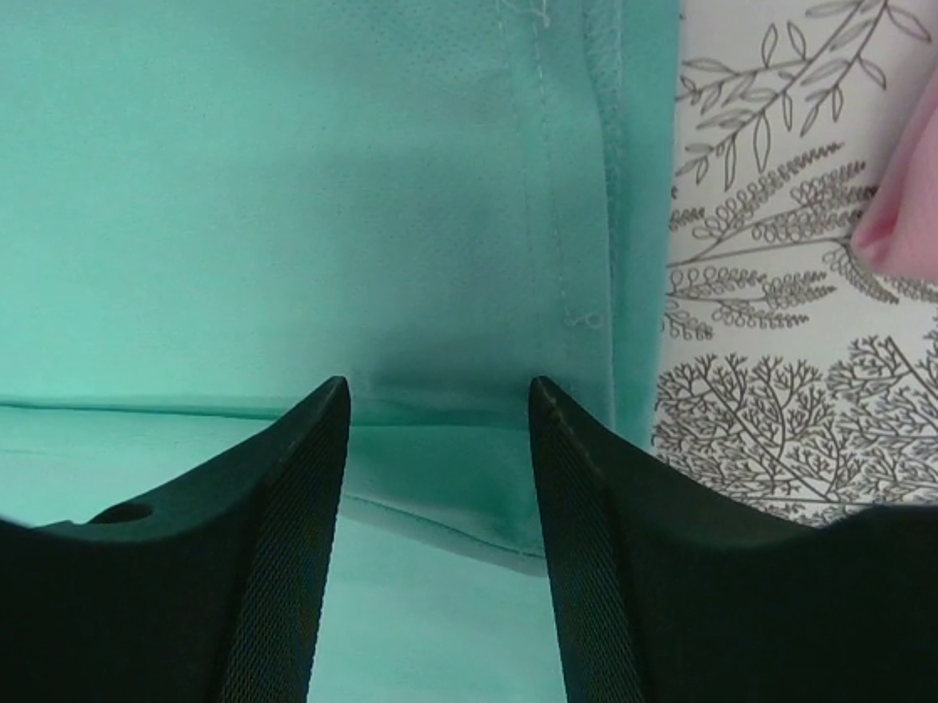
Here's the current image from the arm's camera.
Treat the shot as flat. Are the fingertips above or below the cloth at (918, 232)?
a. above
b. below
b. below
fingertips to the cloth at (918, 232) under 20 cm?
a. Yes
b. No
a. Yes
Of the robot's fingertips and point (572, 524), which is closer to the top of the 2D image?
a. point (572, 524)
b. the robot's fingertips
b. the robot's fingertips
